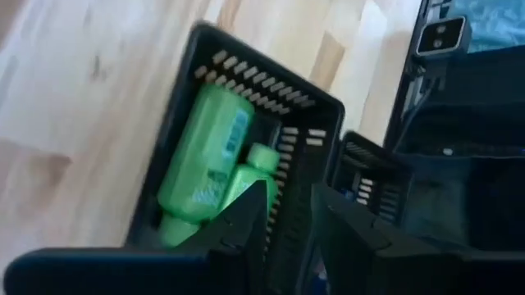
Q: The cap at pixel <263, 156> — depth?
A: I'd estimate 182 mm.
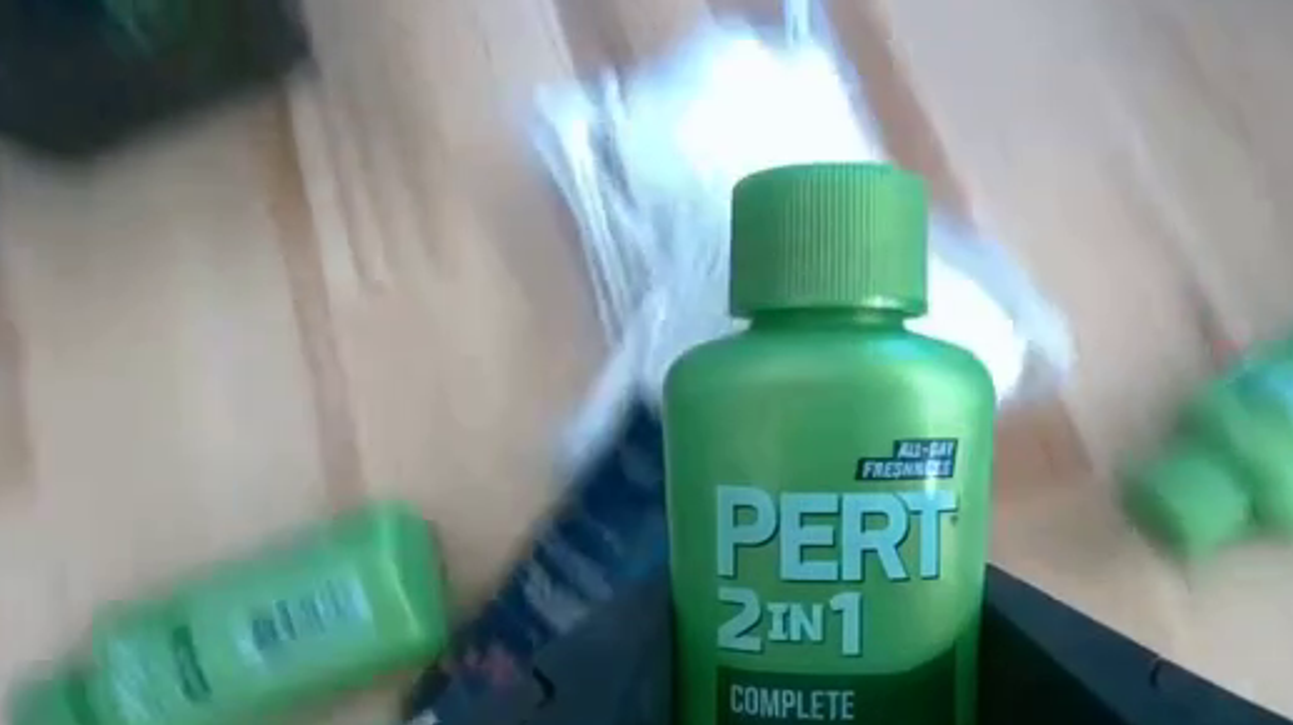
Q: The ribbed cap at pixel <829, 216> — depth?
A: I'd estimate 84 mm.
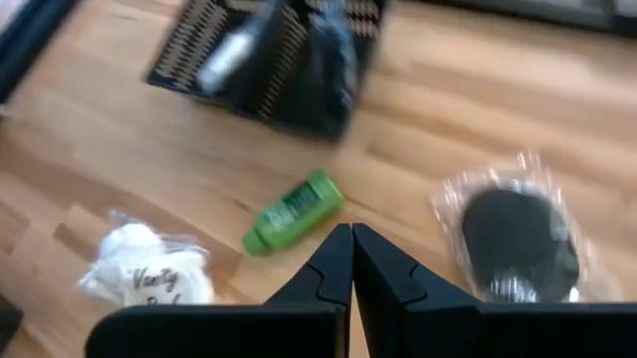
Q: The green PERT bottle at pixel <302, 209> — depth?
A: I'd estimate 282 mm.
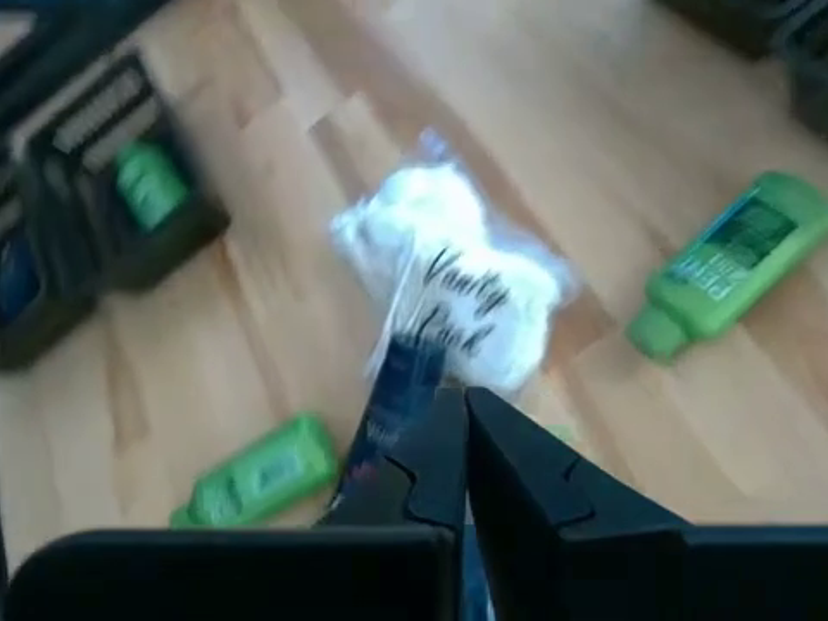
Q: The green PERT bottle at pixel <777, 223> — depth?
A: I'd estimate 238 mm.
